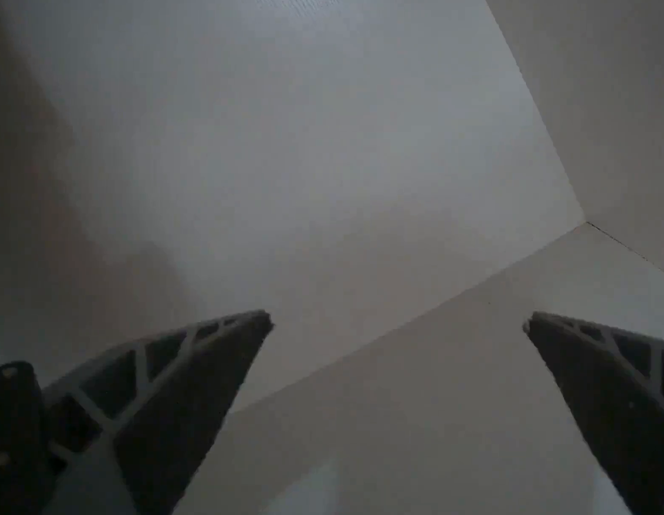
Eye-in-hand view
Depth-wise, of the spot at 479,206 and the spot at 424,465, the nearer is the spot at 424,465.
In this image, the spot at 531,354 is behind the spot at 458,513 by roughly 7.3cm.
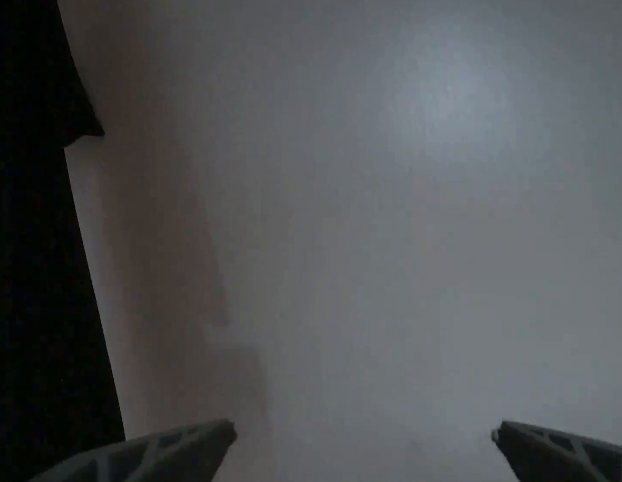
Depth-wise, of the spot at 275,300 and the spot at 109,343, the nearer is the spot at 275,300.
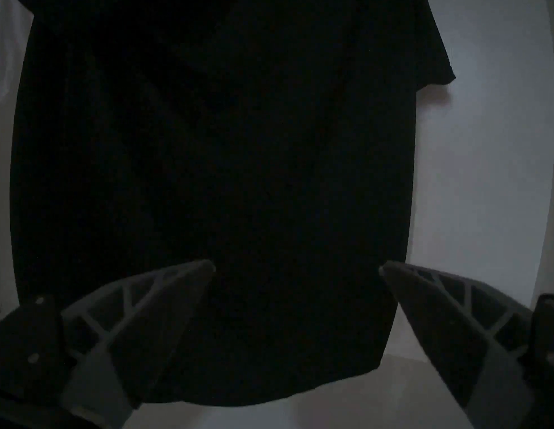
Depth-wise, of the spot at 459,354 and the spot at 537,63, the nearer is the spot at 459,354.
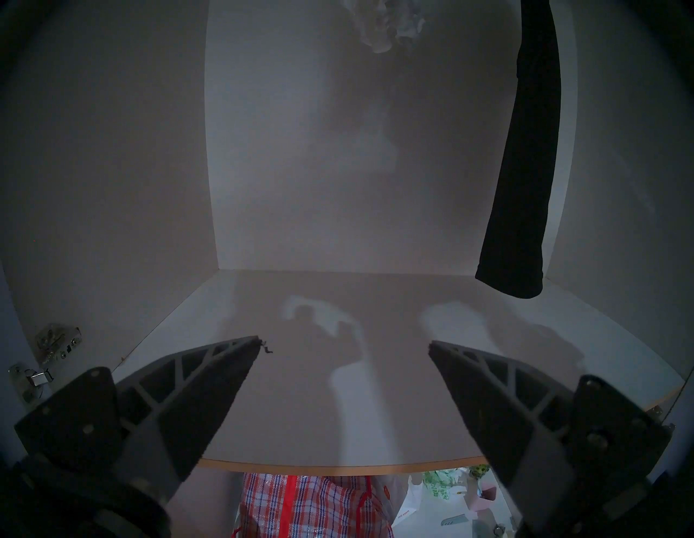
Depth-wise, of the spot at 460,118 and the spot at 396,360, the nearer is the spot at 396,360.
